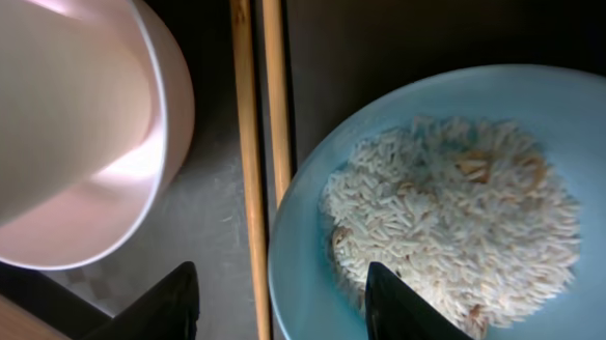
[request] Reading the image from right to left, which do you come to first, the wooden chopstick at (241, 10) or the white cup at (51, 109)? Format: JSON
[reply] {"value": "the wooden chopstick"}
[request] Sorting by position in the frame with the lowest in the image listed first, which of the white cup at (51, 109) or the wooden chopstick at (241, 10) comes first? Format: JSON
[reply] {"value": "the white cup"}
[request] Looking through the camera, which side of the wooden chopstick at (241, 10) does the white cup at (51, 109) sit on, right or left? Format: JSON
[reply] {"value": "left"}
